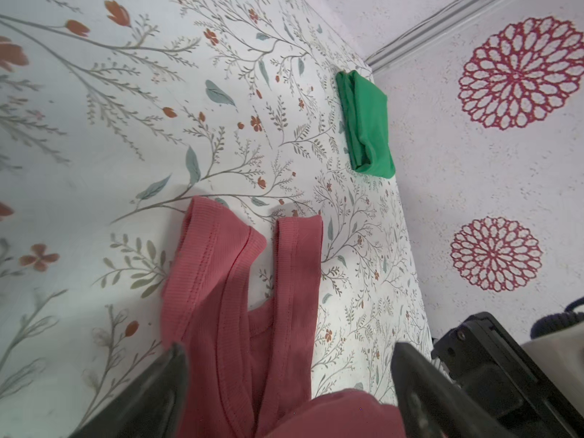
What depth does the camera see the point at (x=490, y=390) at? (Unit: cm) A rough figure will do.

14 cm

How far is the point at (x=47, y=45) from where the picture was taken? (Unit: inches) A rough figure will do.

5 in

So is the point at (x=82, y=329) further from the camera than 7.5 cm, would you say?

yes

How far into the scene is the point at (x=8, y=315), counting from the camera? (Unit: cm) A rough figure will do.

11 cm

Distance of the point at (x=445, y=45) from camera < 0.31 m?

no

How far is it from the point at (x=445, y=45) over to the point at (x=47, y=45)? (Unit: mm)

755 mm

